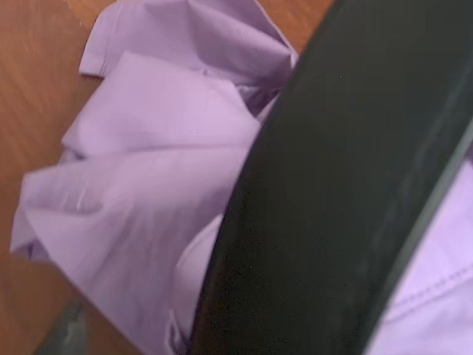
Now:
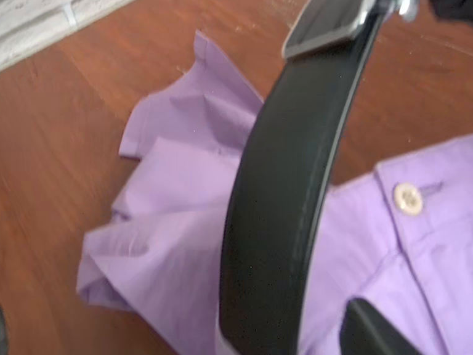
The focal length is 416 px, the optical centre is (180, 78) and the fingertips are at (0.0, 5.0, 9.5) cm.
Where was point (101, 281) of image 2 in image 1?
[38, 244]
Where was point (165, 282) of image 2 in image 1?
[125, 254]
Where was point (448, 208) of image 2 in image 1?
out of view
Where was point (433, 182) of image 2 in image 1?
out of view
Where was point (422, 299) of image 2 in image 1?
out of view
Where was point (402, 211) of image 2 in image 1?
out of view
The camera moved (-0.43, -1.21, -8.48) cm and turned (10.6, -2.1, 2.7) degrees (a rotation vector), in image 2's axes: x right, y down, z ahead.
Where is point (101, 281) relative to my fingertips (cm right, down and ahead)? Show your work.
Same point in image 1: (38, 244)
Lens distortion: small, but non-square pixels can throw off triangulation
Estimated depth ≈ 26.6 cm
Right of the camera ≈ -5.0 cm
Down from the camera ≈ 12.1 cm
From the fingertips = (right, down, depth) - fingertips = (-5.0, 12.1, 26.6) - (0.0, 5.0, 9.5) = (-5.0, 7.1, 17.1) cm
Would the fingertips close on that exact spot? no
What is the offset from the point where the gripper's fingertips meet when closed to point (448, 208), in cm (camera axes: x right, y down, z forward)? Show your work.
Same point in image 1: out of view, so can't triangulate
Estimated depth ≈ 18.7 cm
Right of the camera ≈ 12.1 cm
Down from the camera ≈ 5.4 cm
From the fingertips = (right, down, depth) - fingertips = (12.1, 5.4, 18.7) - (0.0, 5.0, 9.5) = (12.1, 0.4, 9.2) cm
Would the fingertips close on that exact spot? no
